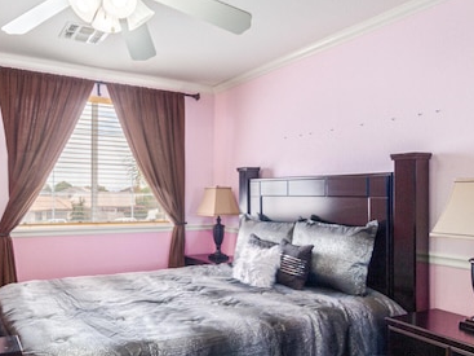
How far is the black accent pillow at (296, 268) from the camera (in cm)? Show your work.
Opposite edges: (299, 245), (290, 287)
Actual size ≈ 29.2 cm
Size in pixels = √((299 - 290)² + (287 - 245)²) = 43 px
Focal length ≈ 430 px
Depth = focal length · actual size / size in pixels = 430 · 29.2 / 43 = 292.0 cm
